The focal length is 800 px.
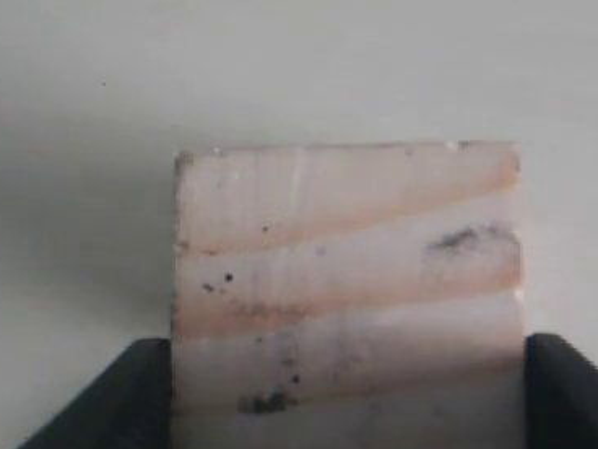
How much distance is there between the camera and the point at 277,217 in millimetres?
111

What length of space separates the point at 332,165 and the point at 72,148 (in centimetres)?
27.8

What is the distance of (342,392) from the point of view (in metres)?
0.098

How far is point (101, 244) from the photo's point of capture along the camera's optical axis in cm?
35.9

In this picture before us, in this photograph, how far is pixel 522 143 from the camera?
332 mm

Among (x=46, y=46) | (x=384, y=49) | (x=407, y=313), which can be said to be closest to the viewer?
(x=407, y=313)

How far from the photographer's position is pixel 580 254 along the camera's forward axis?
1.062 feet

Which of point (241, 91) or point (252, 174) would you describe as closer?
point (252, 174)

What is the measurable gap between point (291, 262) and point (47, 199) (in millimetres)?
279

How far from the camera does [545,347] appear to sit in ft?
0.357

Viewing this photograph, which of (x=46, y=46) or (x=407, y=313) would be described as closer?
(x=407, y=313)

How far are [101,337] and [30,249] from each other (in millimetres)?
52

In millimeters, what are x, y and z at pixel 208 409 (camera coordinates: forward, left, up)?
(111, 12, -25)

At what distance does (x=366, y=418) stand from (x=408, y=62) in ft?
0.887

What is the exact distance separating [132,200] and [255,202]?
0.843ft

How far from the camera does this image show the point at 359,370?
0.353 feet

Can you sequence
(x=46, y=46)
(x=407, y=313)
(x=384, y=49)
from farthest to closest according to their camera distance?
(x=46, y=46), (x=384, y=49), (x=407, y=313)

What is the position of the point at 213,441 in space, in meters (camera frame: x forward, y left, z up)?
(0.110, 0.011, -0.029)

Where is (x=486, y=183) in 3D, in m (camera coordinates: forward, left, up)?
(0.108, -0.025, 0.006)

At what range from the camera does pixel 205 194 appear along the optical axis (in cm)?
11.2

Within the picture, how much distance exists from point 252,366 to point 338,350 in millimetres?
12

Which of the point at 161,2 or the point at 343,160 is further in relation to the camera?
the point at 161,2

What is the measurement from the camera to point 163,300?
0.352 metres
